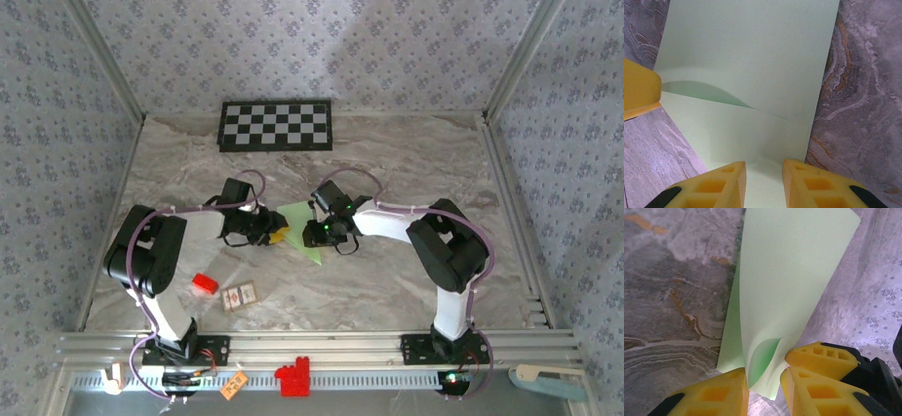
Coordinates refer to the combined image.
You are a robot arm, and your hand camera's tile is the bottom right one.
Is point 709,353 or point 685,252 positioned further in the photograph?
point 709,353

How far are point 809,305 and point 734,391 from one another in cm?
9.8

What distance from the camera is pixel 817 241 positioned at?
106 mm

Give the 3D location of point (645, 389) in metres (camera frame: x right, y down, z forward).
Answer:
(-0.046, 0.030, 0.065)

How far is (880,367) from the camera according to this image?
148mm

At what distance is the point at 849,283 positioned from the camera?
22.5 centimetres

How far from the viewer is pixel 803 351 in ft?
0.508

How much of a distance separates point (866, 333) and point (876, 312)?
0.089 metres

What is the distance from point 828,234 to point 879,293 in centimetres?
64.5

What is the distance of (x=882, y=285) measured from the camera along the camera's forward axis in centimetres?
60.3

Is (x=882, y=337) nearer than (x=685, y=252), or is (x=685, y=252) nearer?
(x=685, y=252)

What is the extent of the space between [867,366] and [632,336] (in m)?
0.170

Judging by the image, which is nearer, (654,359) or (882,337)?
(654,359)

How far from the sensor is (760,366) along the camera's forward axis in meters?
0.125

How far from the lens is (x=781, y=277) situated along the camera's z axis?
0.315 feet

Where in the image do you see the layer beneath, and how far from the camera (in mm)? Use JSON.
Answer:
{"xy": [732, 344], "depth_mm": 92}

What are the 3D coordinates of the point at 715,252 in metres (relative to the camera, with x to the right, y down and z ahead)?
(-0.018, -0.021, 0.060)

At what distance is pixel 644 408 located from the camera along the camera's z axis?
69 millimetres
